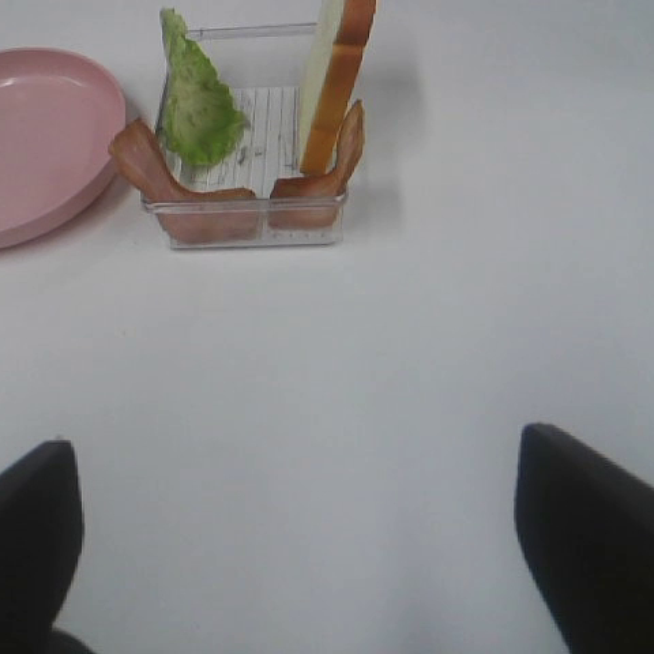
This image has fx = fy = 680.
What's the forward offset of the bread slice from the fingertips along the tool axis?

326 mm

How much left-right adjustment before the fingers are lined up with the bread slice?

39 mm to the right

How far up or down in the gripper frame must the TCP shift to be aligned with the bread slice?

81 mm up

